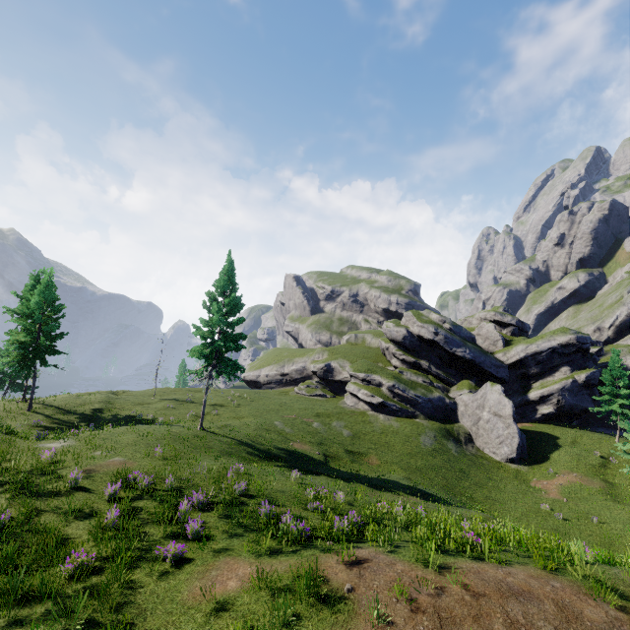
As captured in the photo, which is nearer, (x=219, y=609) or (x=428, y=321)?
(x=219, y=609)

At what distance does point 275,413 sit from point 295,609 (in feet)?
100

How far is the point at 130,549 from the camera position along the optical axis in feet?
30.6

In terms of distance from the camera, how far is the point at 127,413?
108 feet

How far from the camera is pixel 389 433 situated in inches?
1447

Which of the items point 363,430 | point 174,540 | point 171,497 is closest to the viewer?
point 174,540

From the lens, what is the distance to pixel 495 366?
148ft

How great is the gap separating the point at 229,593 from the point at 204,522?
4350mm

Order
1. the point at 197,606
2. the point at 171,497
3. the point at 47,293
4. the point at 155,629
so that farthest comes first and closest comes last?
the point at 47,293 > the point at 171,497 > the point at 197,606 > the point at 155,629

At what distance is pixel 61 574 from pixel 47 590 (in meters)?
0.54

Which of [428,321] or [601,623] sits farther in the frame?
[428,321]

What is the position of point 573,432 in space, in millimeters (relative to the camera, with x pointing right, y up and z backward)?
(32018, -14576, -39031)

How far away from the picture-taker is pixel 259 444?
26719 millimetres

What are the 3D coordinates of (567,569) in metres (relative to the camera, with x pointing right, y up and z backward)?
(7.79, -7.85, -9.72)

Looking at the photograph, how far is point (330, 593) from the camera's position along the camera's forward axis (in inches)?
316

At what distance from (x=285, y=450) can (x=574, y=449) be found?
3346 centimetres

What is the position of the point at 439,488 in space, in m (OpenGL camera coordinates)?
(11.03, -15.38, -27.89)

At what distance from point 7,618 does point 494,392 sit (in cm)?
4436

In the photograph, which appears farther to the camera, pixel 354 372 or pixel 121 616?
pixel 354 372

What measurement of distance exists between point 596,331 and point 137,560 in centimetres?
7161

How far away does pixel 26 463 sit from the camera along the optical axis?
1533 cm

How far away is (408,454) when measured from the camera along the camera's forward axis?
33.2 m

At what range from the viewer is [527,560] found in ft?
33.5
